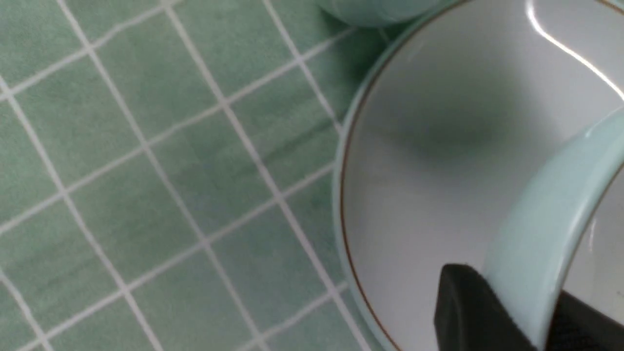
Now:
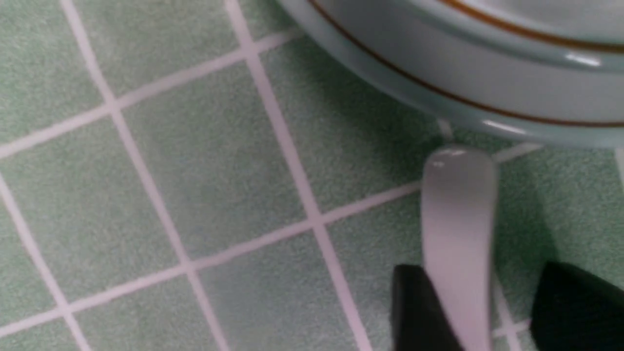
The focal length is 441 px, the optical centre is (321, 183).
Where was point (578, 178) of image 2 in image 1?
out of view
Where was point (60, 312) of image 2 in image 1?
out of view
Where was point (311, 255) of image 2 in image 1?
out of view
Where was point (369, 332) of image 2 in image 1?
out of view
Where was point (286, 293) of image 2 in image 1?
out of view
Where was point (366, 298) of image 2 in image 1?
out of view
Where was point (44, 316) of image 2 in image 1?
out of view
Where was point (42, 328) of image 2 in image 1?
out of view
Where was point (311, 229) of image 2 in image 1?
out of view
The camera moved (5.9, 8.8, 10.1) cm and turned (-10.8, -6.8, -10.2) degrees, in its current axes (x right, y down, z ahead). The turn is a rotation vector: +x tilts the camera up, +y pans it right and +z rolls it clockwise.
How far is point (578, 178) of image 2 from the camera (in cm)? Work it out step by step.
Match in image 1: out of view, so can't triangulate
Depth ≈ 11.4 cm
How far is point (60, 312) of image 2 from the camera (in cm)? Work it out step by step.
Match in image 1: out of view, so can't triangulate
Depth ≈ 13.0 cm
